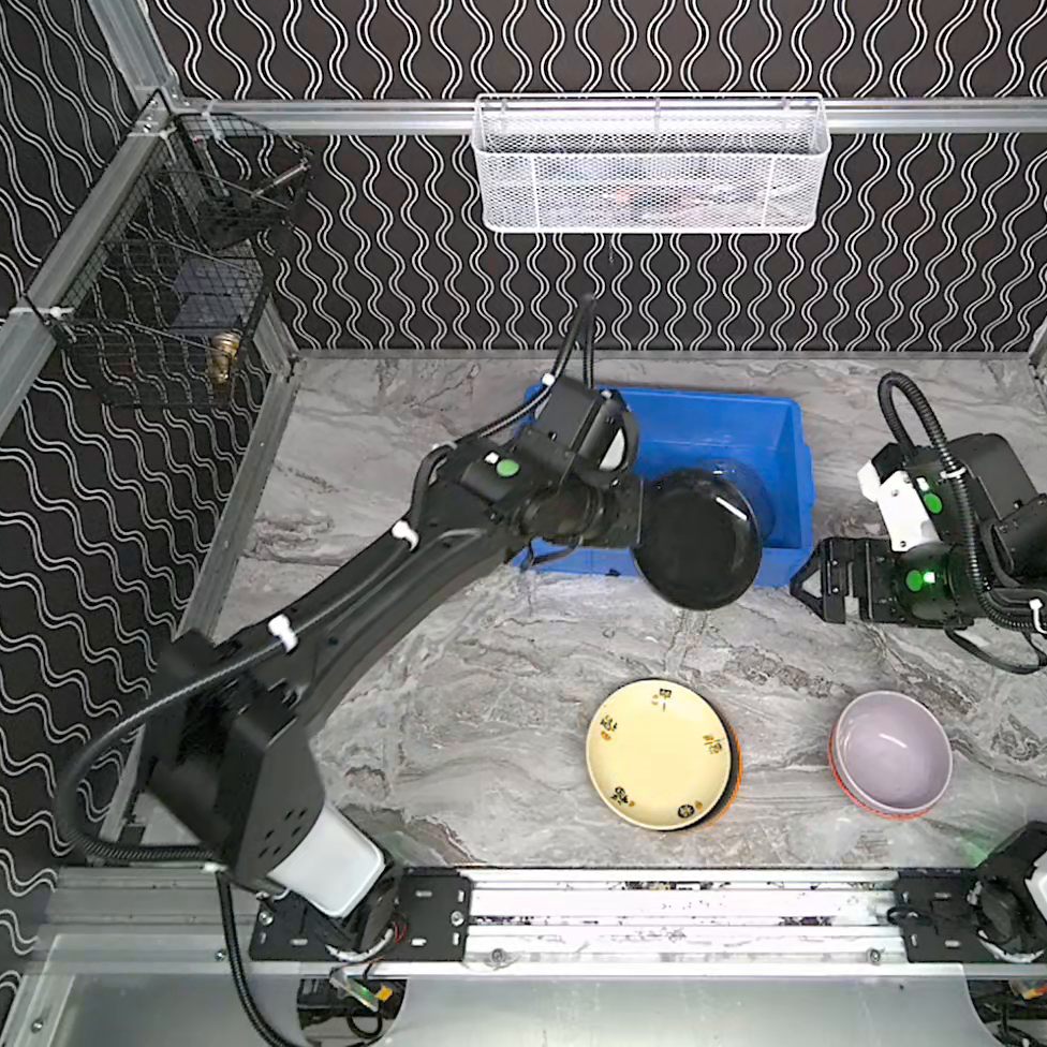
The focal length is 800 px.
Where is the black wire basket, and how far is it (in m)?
(165, 305), 0.952 m
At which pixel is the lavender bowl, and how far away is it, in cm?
(890, 753), 83.1 cm
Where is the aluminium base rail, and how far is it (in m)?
(453, 923), 0.750 m
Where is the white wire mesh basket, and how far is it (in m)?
(644, 164), 0.616 m
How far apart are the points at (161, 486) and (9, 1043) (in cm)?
53.8
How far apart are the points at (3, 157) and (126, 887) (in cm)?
69.9
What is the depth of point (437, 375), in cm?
120.0
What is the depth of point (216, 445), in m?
1.083
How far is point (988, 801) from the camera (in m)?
0.829
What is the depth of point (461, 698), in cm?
89.8
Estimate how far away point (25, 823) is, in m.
0.733
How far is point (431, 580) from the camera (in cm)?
51.7
